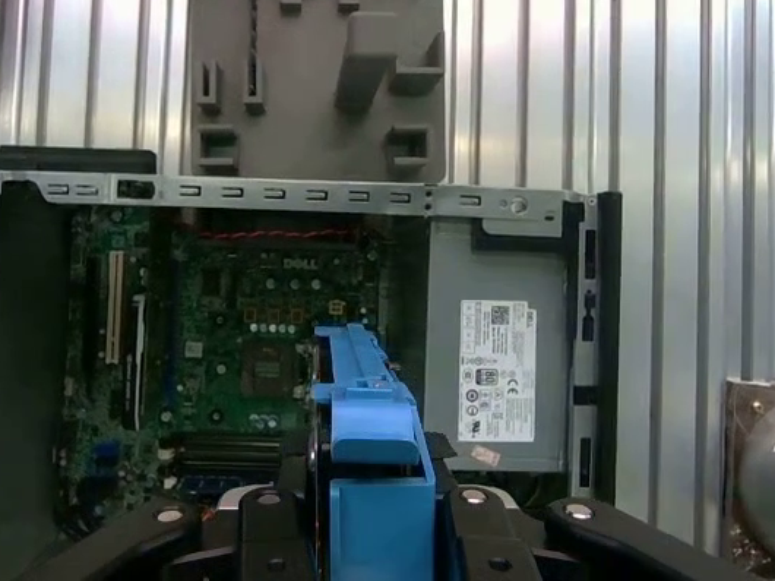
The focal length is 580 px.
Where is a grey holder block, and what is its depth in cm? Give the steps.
Pixel: (370, 32)
Opposite edges: (343, 58), (389, 66)
Apparent size = √((389 - 343)² + (66 - 58)²) = 47 px
Physical size ≈ 2.8 cm
Depth = focal length · physical size / apparent size = 580 · 2.8 / 47 = 34.6 cm
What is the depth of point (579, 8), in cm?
49.5
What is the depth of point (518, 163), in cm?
48.8
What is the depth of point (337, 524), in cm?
11.8
